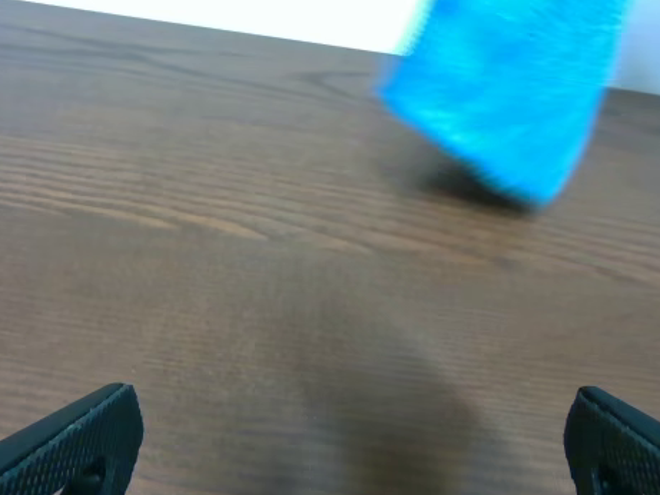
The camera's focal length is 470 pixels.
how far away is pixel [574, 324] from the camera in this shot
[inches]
Approx. 11.6 inches.
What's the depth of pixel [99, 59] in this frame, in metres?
Approx. 0.479 metres.
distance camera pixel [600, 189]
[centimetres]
Approx. 40.8 centimetres.
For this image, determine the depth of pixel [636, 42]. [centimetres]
Approx. 56.2 centimetres.
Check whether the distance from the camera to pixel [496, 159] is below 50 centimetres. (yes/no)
Yes.
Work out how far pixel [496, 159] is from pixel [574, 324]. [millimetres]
Approx. 121 millimetres.
